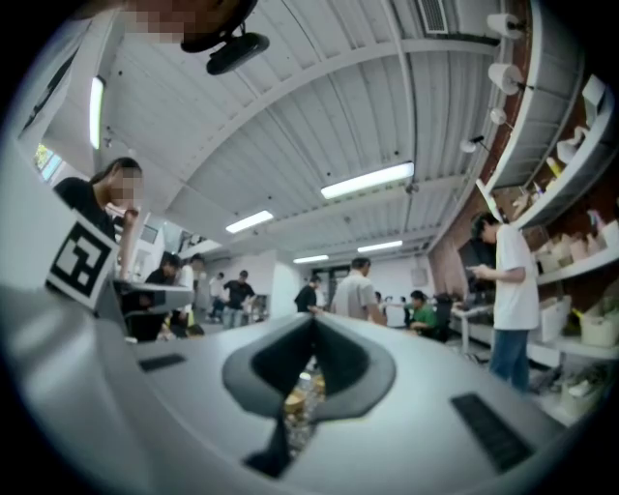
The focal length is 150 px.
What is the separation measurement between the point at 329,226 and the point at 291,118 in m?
2.584

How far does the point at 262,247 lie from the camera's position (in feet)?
15.740

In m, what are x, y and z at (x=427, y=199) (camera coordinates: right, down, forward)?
(2.335, -0.880, 2.511)

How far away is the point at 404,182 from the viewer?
7.097 ft

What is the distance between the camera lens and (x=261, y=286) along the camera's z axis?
4.411m

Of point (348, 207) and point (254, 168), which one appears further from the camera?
point (348, 207)

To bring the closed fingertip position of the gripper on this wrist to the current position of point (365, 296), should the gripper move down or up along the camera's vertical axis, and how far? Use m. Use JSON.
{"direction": "down", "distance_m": 0.355}

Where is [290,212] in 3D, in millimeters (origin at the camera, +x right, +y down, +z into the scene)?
(-513, -635, 3028)

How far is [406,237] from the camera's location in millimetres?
3695

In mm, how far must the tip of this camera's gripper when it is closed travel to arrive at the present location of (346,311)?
1125

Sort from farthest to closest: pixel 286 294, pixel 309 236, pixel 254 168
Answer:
1. pixel 286 294
2. pixel 309 236
3. pixel 254 168

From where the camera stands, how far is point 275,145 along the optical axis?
64.80 inches

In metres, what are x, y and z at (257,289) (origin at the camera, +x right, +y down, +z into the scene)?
(-1.859, 1.560, 4.421)

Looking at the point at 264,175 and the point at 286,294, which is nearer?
the point at 264,175

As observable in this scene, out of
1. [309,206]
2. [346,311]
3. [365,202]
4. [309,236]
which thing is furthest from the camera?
[309,236]

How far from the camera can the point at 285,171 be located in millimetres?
2052

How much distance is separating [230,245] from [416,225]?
5.585 m

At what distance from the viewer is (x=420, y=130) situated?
1304mm

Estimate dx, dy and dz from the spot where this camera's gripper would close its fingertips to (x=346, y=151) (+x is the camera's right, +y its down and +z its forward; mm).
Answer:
(434, -1265, 1623)

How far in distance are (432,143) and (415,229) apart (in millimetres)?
2737

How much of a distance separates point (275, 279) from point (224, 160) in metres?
3.592

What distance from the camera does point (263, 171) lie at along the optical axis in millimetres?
2023

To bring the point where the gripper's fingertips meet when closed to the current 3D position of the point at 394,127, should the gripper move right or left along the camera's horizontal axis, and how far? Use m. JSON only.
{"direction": "right", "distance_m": 0.961}

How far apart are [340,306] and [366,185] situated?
1.497 meters

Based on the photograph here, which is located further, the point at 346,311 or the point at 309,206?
the point at 309,206

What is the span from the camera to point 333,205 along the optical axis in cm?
270.3

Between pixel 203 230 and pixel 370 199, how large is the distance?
4.453 metres
